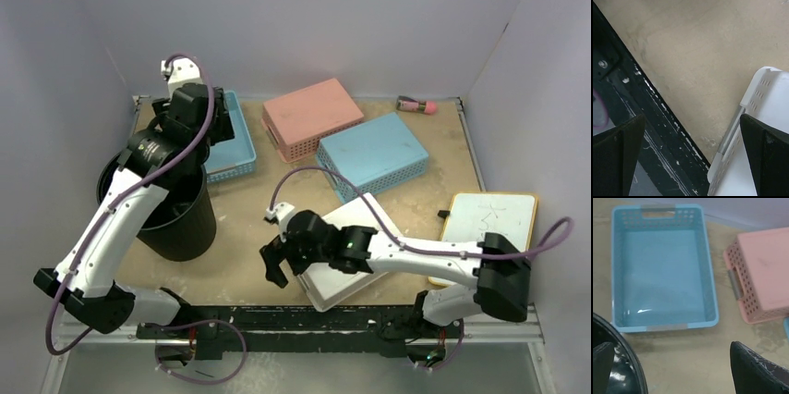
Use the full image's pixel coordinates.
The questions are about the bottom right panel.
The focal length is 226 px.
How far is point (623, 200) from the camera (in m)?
0.62
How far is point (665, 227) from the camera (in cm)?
58.6
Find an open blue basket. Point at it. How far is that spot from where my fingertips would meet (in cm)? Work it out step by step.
Where the fingertips would meet: pixel (671, 347), depth ≈ 14.8 cm
Open blue basket: pixel (664, 266), depth ≈ 56.8 cm
Ahead = object depth - fingertip depth = 56.8 - 14.8 = 42.0 cm
Right of the fingertips ≈ -4.1 cm
Down from the fingertips ≈ -13.1 cm
Straight-line distance = √(ahead² + right² + down²) = √(42.0² + (-4.1)² + (-13.1)²) = 44.2 cm
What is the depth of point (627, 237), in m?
0.58
